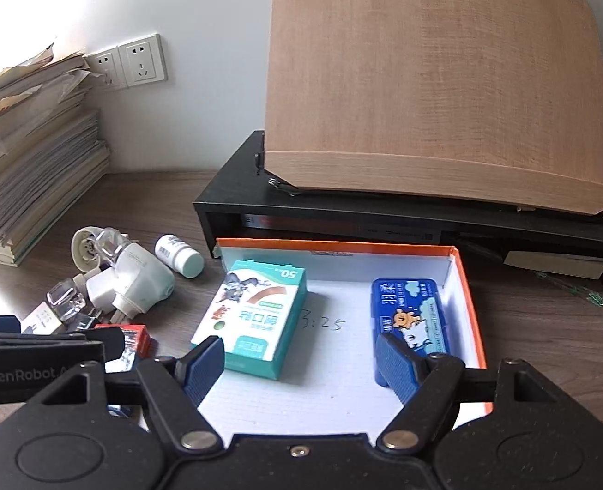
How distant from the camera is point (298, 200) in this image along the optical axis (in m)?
0.323

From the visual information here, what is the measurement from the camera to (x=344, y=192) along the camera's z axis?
325mm

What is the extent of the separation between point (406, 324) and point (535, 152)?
22.1cm

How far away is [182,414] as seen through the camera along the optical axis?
6.2 centimetres

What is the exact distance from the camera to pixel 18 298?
1.161ft

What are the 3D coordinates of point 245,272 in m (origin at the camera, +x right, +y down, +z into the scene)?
(-0.052, 0.025, 0.315)

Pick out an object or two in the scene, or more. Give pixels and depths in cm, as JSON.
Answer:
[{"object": "blue tin", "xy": [411, 311], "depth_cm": 26.3}, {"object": "teal bandage box", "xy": [254, 313], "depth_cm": 27.6}, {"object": "orange-rimmed white box", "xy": [463, 290], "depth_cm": 25.9}]

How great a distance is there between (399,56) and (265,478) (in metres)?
0.350

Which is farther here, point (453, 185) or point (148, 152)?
point (148, 152)

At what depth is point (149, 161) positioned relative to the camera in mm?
590

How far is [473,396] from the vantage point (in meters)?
0.081

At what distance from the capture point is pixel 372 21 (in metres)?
0.292

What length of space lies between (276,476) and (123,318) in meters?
0.335

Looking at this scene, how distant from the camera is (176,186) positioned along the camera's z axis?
0.531 m

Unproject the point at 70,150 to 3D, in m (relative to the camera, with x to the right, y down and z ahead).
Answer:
(-0.410, -0.172, 0.498)

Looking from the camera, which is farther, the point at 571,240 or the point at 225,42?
the point at 225,42

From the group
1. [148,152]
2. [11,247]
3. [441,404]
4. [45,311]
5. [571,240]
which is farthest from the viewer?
[148,152]

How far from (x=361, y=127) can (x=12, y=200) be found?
19.88 inches
